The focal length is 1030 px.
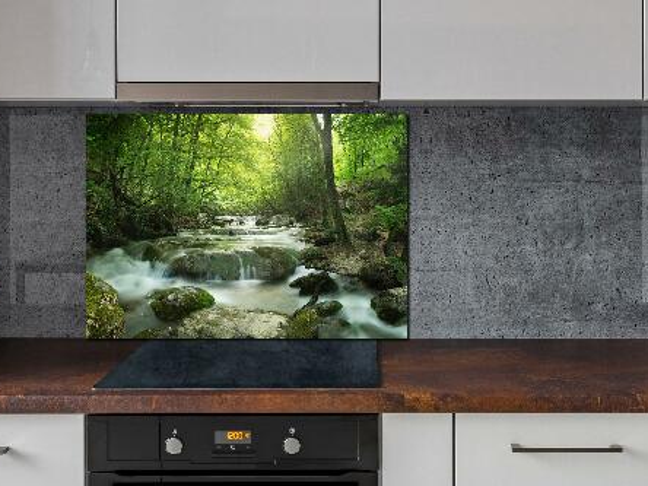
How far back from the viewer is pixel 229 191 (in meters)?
2.53

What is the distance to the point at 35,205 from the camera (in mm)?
2563

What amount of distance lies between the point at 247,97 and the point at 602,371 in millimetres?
914

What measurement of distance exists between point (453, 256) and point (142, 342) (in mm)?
786

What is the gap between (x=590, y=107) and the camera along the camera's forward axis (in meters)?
2.47

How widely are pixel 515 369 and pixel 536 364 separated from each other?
86 millimetres

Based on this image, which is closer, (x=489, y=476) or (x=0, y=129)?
(x=489, y=476)

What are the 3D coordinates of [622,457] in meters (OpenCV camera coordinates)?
(0.54, 0.39, 1.84)

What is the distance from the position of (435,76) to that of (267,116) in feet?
1.77

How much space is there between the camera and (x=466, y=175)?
98.2 inches

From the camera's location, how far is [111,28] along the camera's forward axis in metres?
2.15

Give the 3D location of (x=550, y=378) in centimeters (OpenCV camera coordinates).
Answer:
(44, 26, 197)

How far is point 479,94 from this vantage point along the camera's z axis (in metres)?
2.11

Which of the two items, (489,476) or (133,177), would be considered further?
(133,177)

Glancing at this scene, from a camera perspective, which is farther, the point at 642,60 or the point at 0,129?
the point at 0,129

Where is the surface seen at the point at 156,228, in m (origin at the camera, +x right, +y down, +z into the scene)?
(-0.41, -0.04, 2.55)

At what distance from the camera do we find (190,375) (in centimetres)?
202

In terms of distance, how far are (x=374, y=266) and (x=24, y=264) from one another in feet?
2.82

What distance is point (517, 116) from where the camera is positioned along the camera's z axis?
2481 millimetres

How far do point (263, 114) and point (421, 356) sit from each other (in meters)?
0.72

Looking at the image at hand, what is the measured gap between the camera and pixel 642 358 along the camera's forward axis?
2188mm
